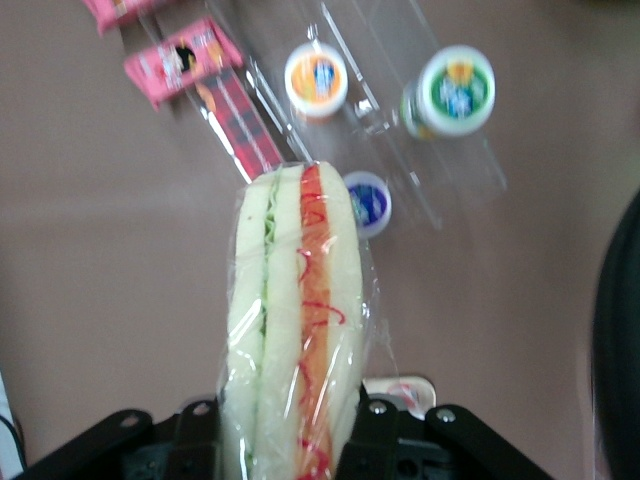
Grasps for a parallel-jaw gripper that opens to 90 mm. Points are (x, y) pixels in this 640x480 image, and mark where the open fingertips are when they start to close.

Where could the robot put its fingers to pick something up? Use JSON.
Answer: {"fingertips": [[276, 86], [356, 90]]}

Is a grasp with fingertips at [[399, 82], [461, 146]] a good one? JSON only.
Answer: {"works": true}

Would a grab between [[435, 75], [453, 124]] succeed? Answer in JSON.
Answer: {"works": false, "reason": "too_narrow"}

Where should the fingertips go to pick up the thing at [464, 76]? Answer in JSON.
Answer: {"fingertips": [[424, 50], [463, 147]]}

